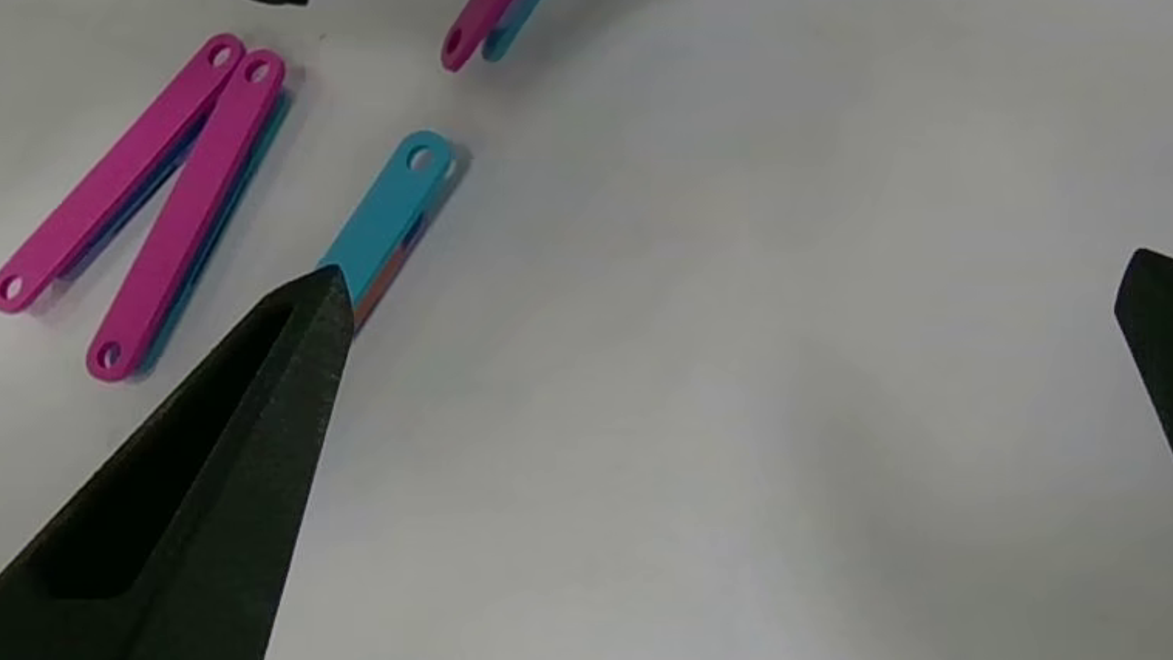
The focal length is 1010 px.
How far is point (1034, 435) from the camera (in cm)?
26.5
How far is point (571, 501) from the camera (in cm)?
29.0
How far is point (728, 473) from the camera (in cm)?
28.1
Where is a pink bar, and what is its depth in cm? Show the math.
Location: (221, 152)
Edge pixels: (104, 379), (272, 54)
Span in pixels = √((272 - 104)² + (379 - 54)²) = 366 px
Physical span ≈ 12.8 cm
Distance from the camera = focal length × physical span / span in pixels = 1010 × 12.8 / 366 = 35.3 cm
